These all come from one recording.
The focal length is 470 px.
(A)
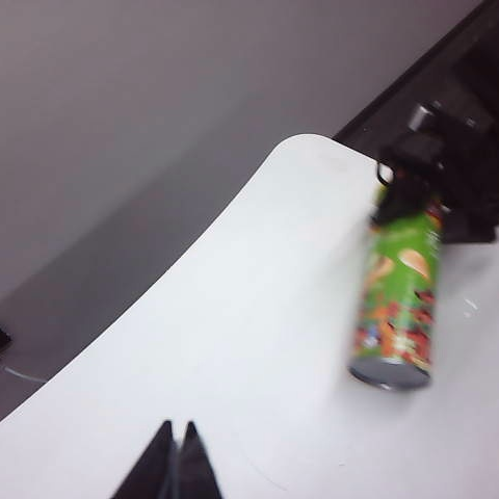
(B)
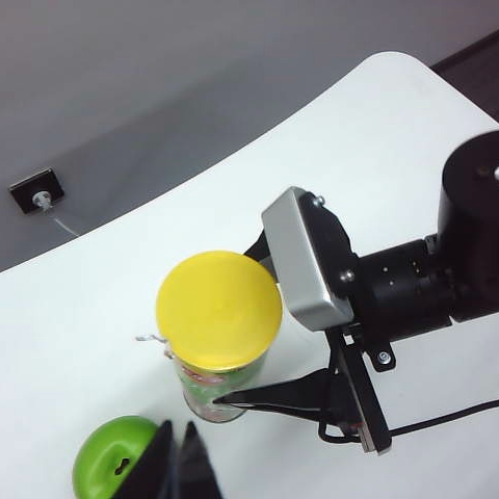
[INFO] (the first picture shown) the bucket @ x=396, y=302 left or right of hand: Right
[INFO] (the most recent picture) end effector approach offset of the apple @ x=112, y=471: 16.2cm
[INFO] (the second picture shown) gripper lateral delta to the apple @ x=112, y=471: Left by 7.4cm
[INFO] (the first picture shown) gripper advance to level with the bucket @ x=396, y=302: 27.7cm
